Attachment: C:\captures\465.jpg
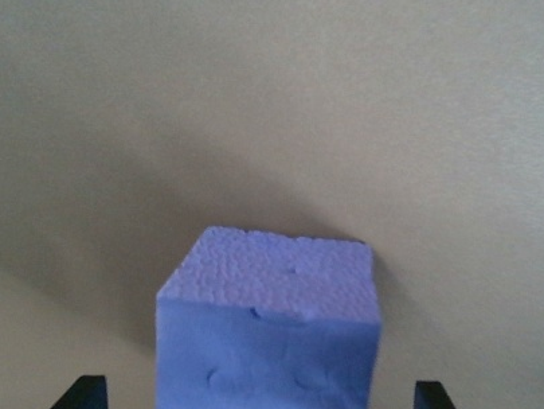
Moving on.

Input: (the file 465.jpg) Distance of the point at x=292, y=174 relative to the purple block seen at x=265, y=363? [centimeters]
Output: 7.2 cm.
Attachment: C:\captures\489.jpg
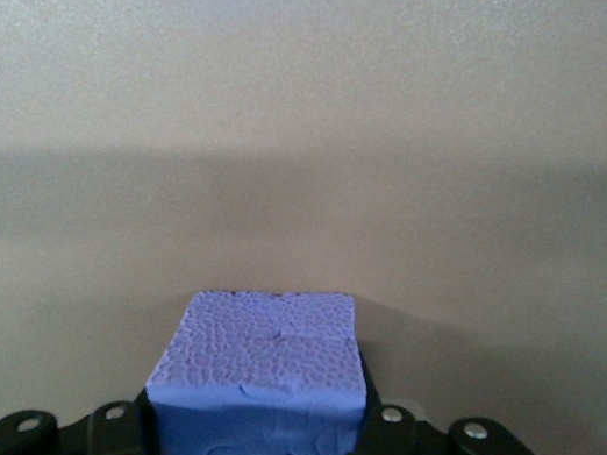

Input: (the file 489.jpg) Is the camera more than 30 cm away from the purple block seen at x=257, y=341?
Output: No.
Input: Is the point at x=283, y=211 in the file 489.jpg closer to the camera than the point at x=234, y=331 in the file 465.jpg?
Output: No.
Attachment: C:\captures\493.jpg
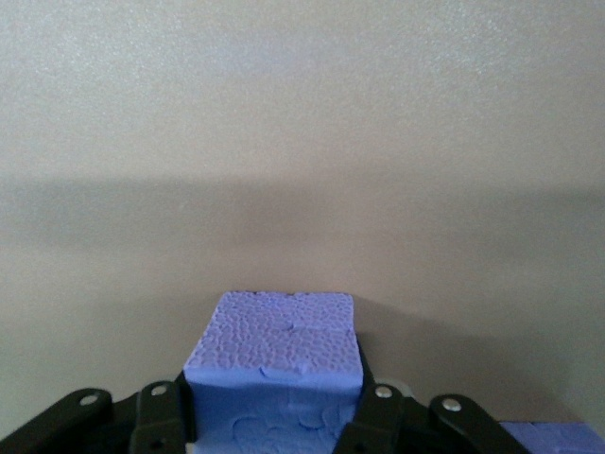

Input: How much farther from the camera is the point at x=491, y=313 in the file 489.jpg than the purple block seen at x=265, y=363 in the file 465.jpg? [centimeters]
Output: 3.9 cm.
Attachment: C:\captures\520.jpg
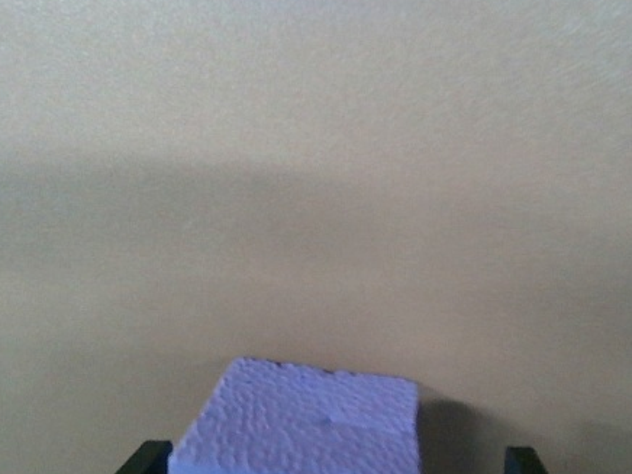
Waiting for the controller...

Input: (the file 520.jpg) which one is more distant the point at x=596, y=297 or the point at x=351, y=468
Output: The point at x=596, y=297.
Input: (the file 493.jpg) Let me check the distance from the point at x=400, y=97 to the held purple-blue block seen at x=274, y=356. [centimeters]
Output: 10.5 cm.
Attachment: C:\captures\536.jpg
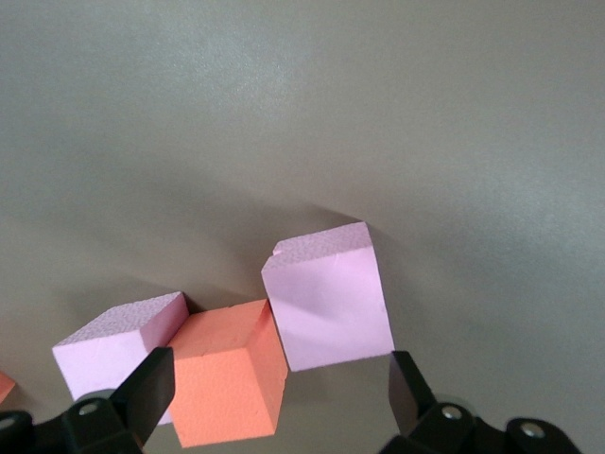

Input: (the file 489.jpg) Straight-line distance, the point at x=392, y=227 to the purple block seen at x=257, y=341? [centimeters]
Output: 6.1 cm.
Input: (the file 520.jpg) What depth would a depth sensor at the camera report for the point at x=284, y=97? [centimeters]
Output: 15.9 cm.
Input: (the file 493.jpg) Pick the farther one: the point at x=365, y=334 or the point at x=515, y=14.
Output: The point at x=365, y=334.
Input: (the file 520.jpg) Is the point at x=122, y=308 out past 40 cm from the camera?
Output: No.
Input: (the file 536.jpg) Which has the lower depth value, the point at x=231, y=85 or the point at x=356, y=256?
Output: The point at x=356, y=256.
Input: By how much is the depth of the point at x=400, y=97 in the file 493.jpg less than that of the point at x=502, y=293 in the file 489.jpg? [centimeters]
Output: 2.2 cm.
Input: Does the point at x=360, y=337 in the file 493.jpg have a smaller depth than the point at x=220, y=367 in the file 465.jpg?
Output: No.
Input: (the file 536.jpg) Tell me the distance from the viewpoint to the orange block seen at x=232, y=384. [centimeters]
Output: 20.9 cm.
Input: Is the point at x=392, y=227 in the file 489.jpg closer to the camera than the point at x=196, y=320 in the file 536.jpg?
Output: Yes.
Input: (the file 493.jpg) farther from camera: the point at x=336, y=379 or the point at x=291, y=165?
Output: The point at x=291, y=165.
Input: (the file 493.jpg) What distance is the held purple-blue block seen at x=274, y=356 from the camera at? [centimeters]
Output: 11.5 cm.
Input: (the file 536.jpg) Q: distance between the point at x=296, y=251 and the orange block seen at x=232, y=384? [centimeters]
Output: 8.5 cm.
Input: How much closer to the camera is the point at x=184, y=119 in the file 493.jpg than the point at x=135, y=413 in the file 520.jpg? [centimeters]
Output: 4.0 cm.
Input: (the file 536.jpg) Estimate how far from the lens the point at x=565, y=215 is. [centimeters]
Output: 23.0 cm.
